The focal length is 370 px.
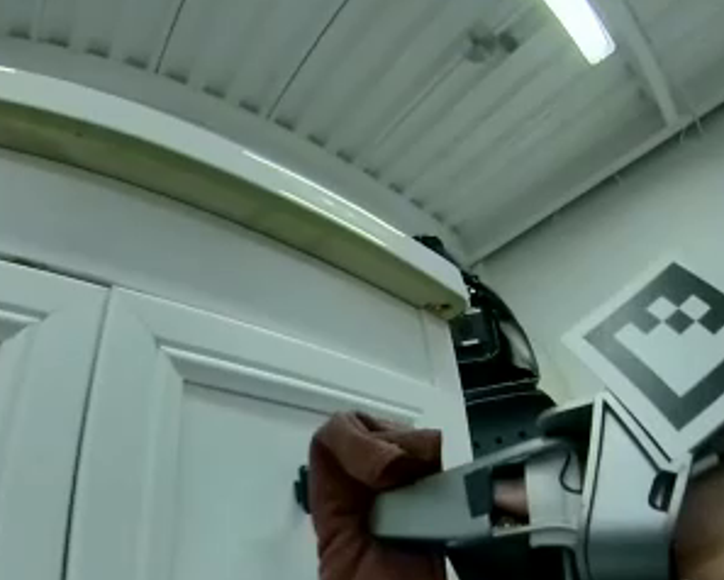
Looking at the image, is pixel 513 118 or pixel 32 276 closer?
pixel 32 276

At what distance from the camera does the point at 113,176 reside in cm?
23.5

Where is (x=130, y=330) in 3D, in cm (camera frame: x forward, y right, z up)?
(18.0, -12.9, -1.7)

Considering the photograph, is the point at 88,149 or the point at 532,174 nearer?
the point at 88,149

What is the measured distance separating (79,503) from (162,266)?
0.158 meters

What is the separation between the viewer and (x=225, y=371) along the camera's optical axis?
0.684 feet

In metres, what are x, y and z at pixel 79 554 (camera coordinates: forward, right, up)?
(0.100, -0.122, -0.114)

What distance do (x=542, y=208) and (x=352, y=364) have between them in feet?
10.030

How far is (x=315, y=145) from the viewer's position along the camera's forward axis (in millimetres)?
2565

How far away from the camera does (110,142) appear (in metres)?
0.220

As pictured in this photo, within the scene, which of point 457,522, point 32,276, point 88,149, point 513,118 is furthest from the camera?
point 513,118

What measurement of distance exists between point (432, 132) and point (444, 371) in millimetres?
2487

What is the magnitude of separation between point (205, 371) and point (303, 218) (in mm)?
159

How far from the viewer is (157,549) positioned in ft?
0.416

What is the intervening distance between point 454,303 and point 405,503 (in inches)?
11.77

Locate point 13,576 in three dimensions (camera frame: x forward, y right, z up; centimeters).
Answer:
(7.4, -14.2, -11.4)

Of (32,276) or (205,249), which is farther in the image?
(205,249)

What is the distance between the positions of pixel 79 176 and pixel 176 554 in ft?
0.856

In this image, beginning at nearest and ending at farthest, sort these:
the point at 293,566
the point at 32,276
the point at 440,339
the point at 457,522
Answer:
the point at 457,522
the point at 32,276
the point at 293,566
the point at 440,339

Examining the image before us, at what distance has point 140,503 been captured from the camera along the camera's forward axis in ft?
0.438

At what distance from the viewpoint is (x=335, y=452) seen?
0.165 m

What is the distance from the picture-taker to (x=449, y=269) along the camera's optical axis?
1.441 feet

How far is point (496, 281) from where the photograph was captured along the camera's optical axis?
3.065m
